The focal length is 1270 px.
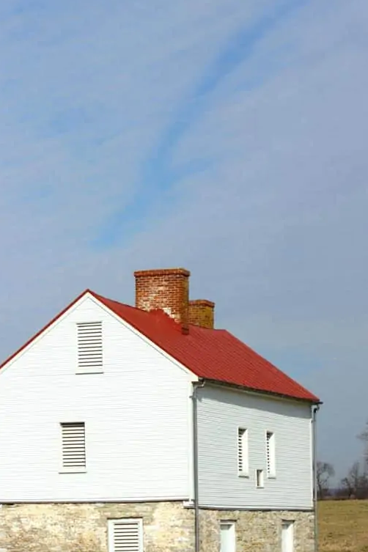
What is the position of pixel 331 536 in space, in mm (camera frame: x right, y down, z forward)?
(7946, 14000, 68210)

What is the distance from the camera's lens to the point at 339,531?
7120cm

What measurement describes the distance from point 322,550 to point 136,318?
26.6m

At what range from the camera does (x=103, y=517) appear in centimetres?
3636

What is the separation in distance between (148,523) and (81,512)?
2.21 meters

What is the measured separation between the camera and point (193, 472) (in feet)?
116

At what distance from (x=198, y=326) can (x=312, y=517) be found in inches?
301

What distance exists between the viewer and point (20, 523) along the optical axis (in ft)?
123

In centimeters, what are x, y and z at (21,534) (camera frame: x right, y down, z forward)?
(-479, 763, 3750)

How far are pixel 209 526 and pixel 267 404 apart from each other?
6014mm

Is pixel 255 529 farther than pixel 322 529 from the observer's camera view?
No

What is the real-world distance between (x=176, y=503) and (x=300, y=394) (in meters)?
9.10

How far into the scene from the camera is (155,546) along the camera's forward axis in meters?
35.5

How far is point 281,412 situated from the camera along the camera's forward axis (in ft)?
137

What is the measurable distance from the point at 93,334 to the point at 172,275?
4160mm

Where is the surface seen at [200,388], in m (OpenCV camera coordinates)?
(0.47, 3.20, 36.08)

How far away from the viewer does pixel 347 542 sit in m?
64.3

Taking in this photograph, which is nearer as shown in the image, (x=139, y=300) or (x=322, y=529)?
(x=139, y=300)

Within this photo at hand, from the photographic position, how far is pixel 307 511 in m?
43.0

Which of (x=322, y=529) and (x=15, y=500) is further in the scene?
(x=322, y=529)

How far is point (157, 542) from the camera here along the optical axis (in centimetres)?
3546
